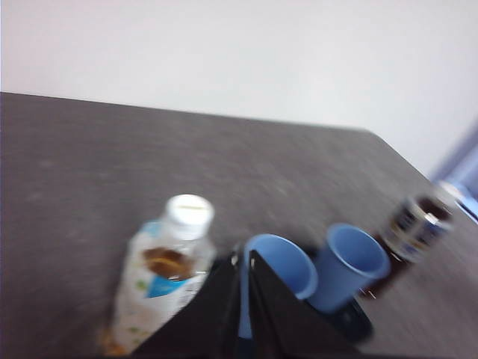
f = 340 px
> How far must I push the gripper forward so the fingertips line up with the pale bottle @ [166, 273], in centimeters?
10 cm in the pointing direction.
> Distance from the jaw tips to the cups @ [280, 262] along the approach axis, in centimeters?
24 cm forward.
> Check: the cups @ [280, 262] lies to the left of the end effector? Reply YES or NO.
NO.
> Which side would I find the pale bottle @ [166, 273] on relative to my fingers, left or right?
Easy: left.
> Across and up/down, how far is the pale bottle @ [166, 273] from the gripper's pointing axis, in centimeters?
You'd move 6 cm left and 7 cm down.
